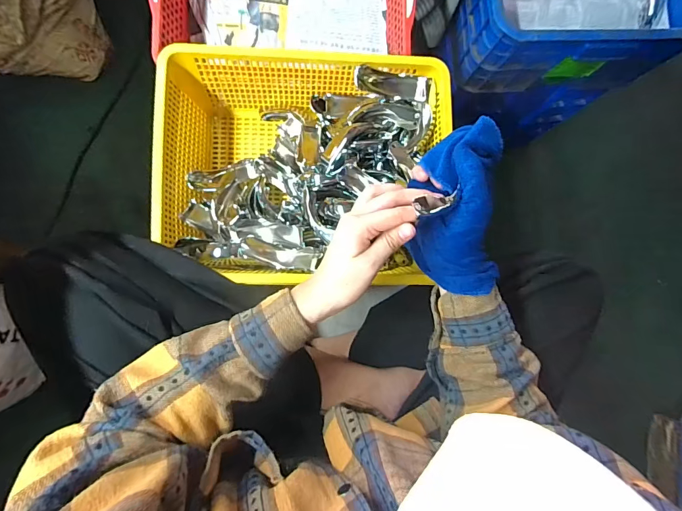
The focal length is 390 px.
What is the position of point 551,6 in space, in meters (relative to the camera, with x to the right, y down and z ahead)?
(0.403, -0.475, 0.746)

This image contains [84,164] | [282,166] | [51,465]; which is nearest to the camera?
[51,465]

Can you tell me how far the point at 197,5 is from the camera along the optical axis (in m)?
0.63

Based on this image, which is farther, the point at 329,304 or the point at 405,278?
the point at 405,278

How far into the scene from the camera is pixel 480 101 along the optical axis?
2.966 feet

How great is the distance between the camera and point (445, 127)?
53.4 cm

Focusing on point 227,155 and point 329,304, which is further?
point 227,155

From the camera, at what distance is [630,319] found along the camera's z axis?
131.7 cm

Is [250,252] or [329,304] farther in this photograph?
[250,252]

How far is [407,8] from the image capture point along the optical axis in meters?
0.57

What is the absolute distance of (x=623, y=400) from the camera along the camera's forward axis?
139.5 cm

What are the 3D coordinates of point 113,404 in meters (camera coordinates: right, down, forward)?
(-0.217, 0.142, 0.372)

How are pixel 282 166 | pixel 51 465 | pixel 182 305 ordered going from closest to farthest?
pixel 51 465
pixel 182 305
pixel 282 166

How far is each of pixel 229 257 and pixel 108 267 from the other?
6.17 inches

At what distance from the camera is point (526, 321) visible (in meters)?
0.50

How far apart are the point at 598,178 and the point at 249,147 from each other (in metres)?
1.24

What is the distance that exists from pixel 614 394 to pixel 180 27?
1.70 metres

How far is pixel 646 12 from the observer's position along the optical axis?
76.9 cm

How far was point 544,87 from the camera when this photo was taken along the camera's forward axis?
0.86 m

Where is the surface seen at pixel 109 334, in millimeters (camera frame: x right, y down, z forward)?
(-242, 82, 409)

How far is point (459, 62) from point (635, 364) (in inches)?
48.75

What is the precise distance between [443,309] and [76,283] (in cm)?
38.8

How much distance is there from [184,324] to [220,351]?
100mm
